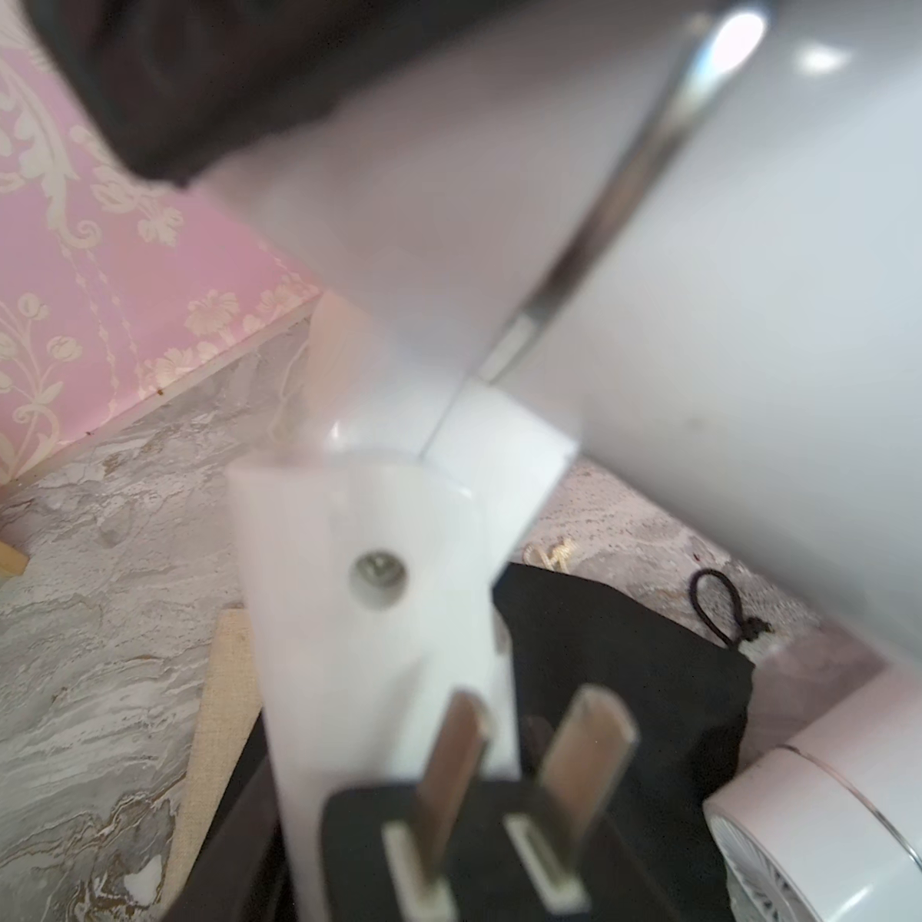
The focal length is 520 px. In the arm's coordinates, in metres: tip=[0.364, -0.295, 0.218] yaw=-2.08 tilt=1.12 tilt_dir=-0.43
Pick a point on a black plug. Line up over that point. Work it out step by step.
Black plug: pixel (482, 837)
Going straight down, the gripper lands at: (484, 822)
Offset right in the image ≈ 0.013 m
Offset up in the image ≈ -0.015 m
Image right, in the arm's axes = (cos(yaw), sin(yaw)) = (cos(-2.08), sin(-2.08)) = (-0.487, -0.873)
Image up, in the arm's axes = (-sin(yaw), cos(yaw)) = (0.873, -0.487)
Move = offset right × image right + offset up × image up = 0.013 × (-0.487, -0.873) + (-0.015) × (0.873, -0.487) = (-0.019, -0.004) m
Goal = tip + move = (0.364, -0.295) + (-0.019, -0.004) = (0.345, -0.299) m
Distance to move = √((-0.019)² + (-0.004)²) = 0.019 m
Lined up already (within 0.02 m)? 0.019 < 0.02, so yes
